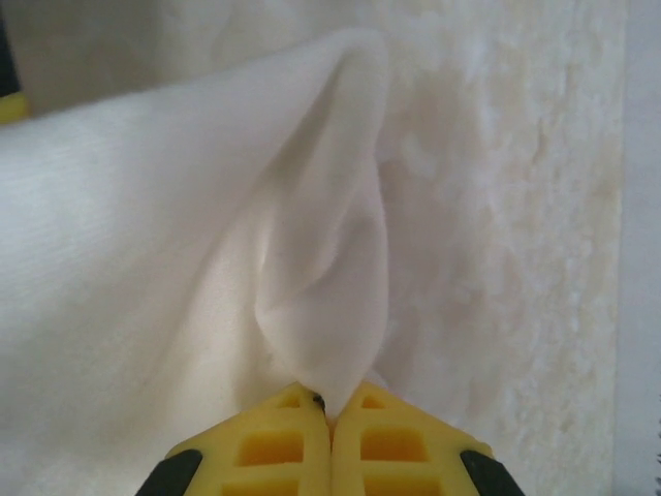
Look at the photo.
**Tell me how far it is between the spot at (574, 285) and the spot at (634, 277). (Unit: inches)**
2.9 in or so.

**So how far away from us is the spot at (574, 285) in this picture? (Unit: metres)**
It's 0.301 m away.

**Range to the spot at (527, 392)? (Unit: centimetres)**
Roughly 28.5 cm.

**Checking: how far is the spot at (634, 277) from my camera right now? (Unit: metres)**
Around 0.330 m.

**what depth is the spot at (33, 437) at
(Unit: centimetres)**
That's 11.6 cm.

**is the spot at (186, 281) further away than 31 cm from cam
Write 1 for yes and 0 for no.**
0

